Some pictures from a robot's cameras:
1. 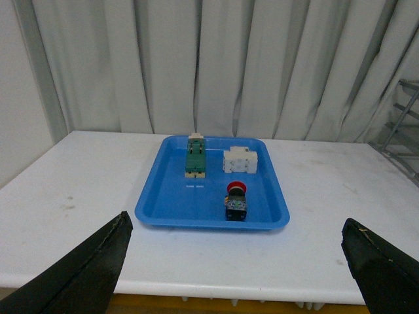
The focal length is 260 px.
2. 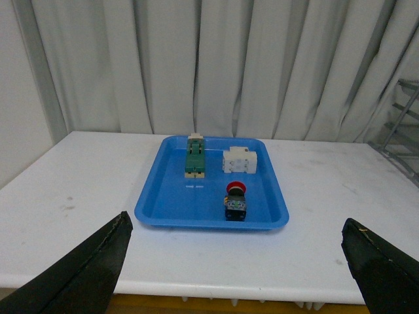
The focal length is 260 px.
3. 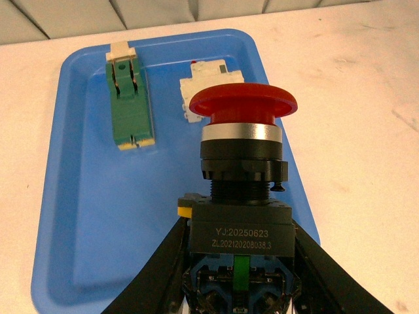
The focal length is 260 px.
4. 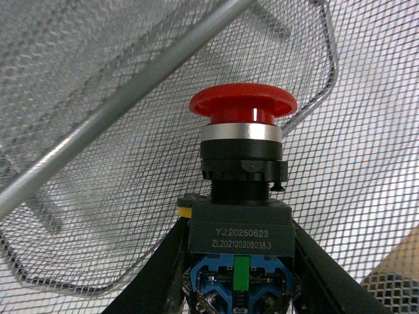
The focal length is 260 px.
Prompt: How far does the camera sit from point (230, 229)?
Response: 7.8 centimetres

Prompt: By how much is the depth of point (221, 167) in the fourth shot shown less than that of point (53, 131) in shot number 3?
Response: 21.1 centimetres

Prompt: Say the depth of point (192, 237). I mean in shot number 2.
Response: 44.1 centimetres

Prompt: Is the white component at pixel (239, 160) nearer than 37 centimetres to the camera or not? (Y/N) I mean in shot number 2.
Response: N

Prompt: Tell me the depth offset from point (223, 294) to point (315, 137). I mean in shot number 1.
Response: 38.7 centimetres

